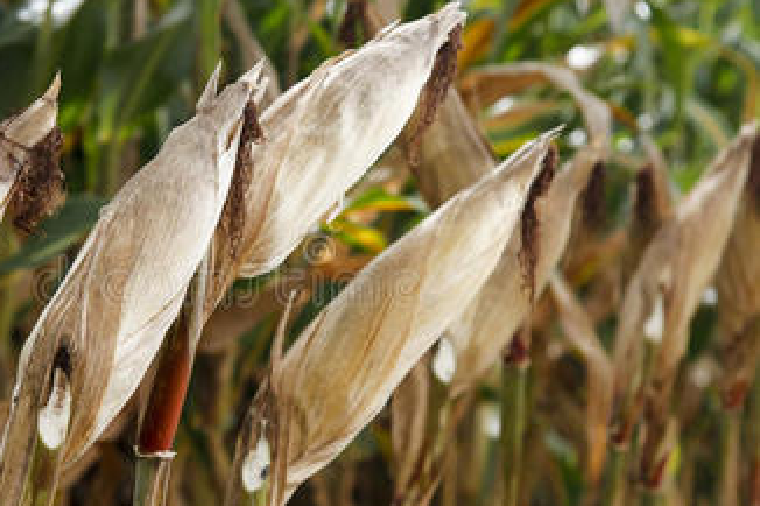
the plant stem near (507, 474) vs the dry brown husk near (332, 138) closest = dry brown husk
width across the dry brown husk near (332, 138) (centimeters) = 5.5
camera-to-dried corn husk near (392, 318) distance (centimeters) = 94.3
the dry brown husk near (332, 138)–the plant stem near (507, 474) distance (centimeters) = 31.6
